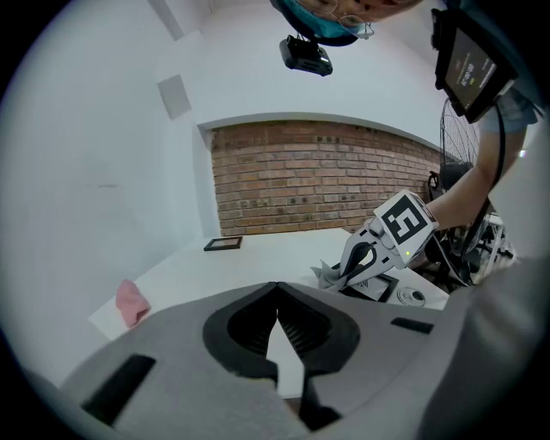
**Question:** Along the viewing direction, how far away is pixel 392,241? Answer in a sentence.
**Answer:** The camera sees pixel 392,241 at a depth of 6.5 inches.

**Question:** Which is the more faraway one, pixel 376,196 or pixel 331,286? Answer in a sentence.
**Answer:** In this photo, of pixel 376,196 and pixel 331,286, the more distant one is pixel 376,196.

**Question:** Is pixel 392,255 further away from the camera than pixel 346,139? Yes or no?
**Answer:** No.

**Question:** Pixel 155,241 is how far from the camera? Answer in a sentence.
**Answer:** The distance between the lens and pixel 155,241 is 17.8 inches.

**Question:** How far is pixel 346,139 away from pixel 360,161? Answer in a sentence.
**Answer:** The estimated distance from pixel 360,161 to pixel 346,139 is 7.5 inches.

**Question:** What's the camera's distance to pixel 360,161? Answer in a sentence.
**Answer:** Along the camera's viewing axis, pixel 360,161 is 31.3 inches out.

